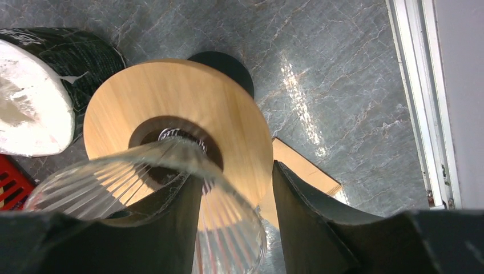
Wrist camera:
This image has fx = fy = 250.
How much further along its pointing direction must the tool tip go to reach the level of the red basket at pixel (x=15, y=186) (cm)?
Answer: 8.1 centimeters
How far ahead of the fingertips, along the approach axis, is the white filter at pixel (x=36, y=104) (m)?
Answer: 0.056 meters
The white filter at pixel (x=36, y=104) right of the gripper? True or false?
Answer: false
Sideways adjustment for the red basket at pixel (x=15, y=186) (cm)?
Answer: left by 30.6 centimeters
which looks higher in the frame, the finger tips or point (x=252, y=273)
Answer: the finger tips
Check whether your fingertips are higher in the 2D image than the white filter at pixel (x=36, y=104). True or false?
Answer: false
